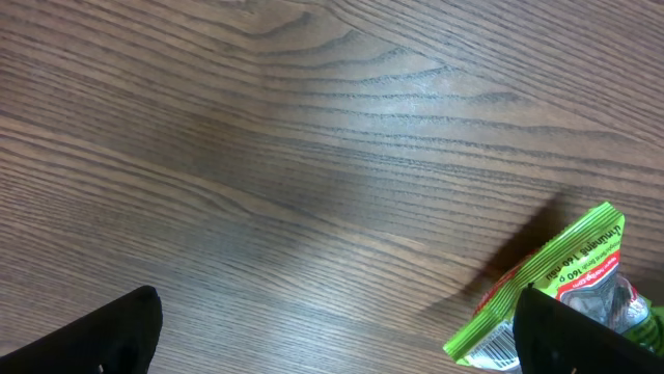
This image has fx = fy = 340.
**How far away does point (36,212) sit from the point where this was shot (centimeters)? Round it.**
The camera is 23 cm from point (36,212).

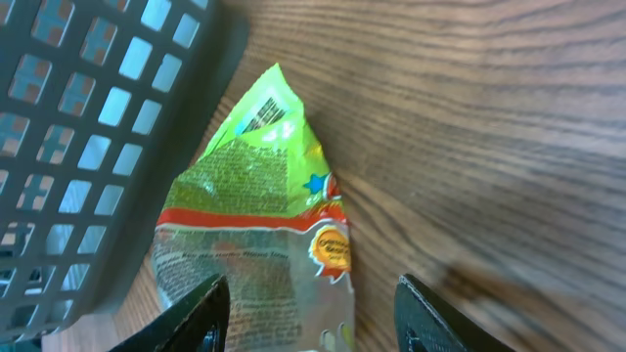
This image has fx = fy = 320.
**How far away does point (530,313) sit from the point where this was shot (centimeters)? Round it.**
The camera is 11 cm from point (530,313).

